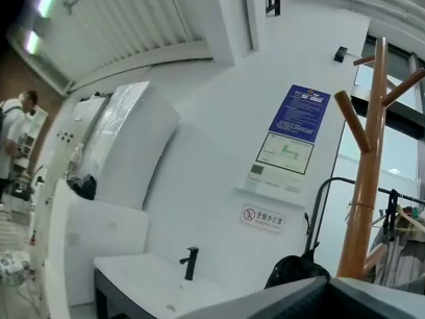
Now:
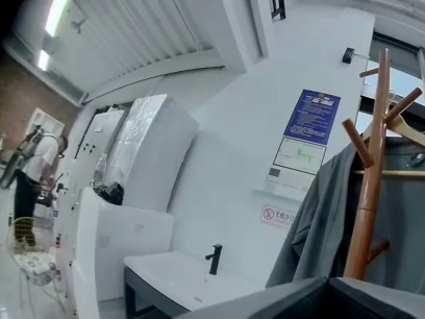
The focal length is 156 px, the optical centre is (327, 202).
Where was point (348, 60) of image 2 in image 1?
[340, 59]
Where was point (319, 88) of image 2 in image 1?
[308, 84]
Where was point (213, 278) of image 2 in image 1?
[188, 284]
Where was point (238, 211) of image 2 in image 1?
[216, 210]
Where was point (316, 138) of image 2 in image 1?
[303, 134]
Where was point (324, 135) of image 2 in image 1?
[312, 132]
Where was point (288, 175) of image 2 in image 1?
[271, 173]
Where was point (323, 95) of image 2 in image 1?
[312, 91]
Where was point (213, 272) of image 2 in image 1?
[188, 277]
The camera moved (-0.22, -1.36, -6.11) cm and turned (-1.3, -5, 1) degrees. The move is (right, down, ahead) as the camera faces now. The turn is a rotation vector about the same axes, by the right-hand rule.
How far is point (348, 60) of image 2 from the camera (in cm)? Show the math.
In image 1: (340, 59)
Lens distortion: too large to triangulate
Estimated depth ≈ 113.7 cm
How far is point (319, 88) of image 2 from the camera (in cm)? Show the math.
In image 1: (308, 84)
Lens distortion: too large to triangulate
Estimated depth ≈ 106.5 cm
